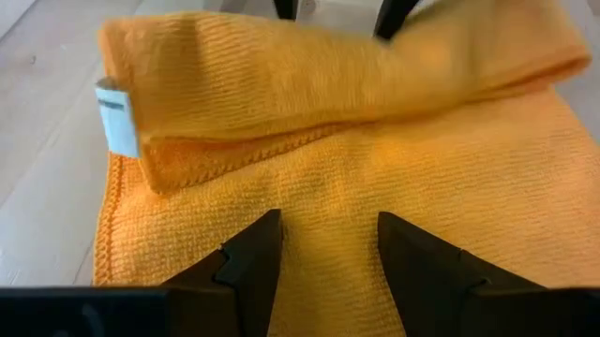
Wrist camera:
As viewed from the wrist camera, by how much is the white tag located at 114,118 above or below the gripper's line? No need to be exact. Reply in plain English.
Just 4 cm up.
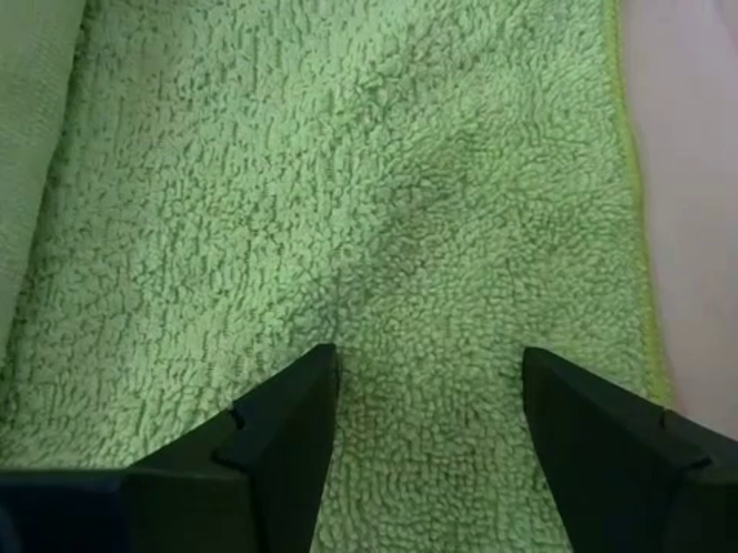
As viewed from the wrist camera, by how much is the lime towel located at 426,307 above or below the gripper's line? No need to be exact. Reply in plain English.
Just 1 cm up.
